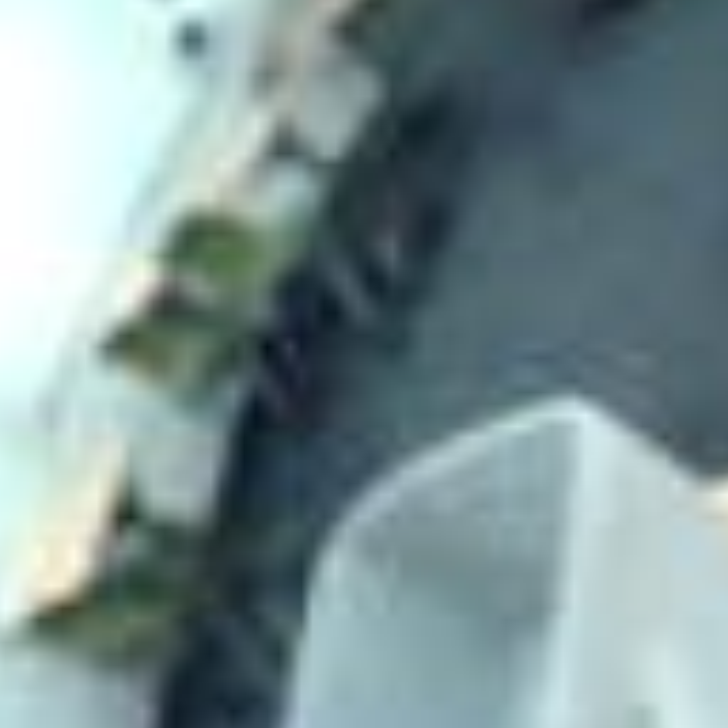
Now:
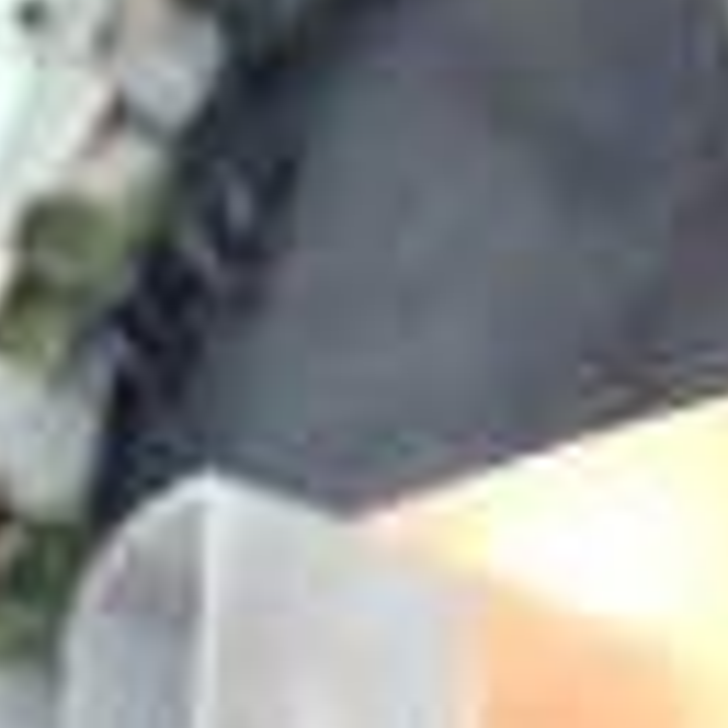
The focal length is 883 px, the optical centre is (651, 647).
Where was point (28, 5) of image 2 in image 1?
[189, 30]
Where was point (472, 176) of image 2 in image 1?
[637, 236]
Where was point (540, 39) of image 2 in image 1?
[711, 111]
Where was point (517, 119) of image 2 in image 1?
[686, 185]
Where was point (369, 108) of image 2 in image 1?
[530, 164]
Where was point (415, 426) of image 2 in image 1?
hidden
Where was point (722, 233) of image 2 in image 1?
out of view
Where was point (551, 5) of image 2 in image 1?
[723, 80]
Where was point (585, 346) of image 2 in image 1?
out of view
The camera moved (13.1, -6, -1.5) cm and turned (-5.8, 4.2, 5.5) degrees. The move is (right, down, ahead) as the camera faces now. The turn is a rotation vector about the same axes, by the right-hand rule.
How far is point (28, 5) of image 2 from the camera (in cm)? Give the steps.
Same point in image 1: (189, 30)
Lens distortion: too large to triangulate
Depth by eye ≈ 228.7 cm
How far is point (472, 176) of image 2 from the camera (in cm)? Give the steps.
Same point in image 1: (637, 236)
Lens distortion: too large to triangulate
Depth by eye ≈ 174.9 cm
